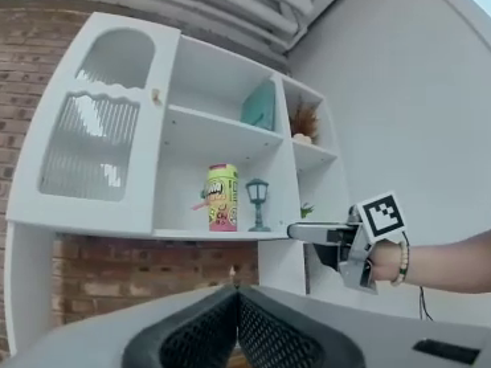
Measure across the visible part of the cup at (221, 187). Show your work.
Physical size ≈ 16.7 cm
Edges: (221, 164), (221, 230)
Size in pixels = 230 − 164 = 66 px
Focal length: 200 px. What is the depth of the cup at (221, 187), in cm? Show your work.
Distance = focal length × physical size ÷ size in pixels = 200 × 16.7 ÷ 66 = 50.6 cm
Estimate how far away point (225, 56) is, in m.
0.658
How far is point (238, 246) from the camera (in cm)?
81.5
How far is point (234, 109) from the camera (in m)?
0.887
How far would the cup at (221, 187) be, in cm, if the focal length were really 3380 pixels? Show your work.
Distance = focal length × physical size ÷ size in pixels = 3380 × 16.7 ÷ 66 = 855.2 cm
